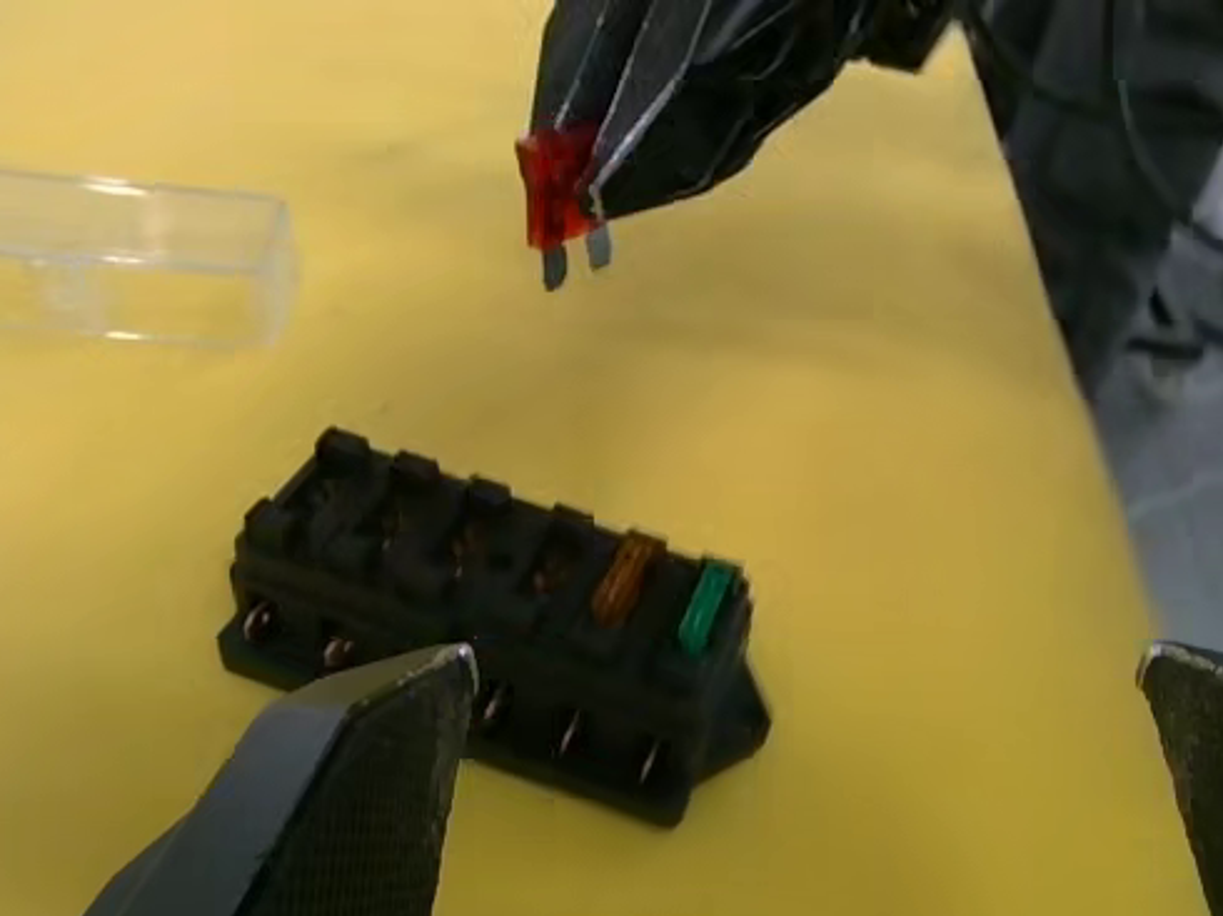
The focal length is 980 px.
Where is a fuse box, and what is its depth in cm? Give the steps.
Location: (492, 625)
Edge pixels: (242, 528), (770, 721)
Size in the image = √((770 - 242)² + (721 - 528)²) = 562 px
Actual size ≈ 10.2 cm
Distance = focal length · actual size / size in the image = 980 · 10.2 / 562 = 17.8 cm
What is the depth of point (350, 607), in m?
0.172
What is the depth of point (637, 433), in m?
0.243
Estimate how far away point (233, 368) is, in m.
0.235
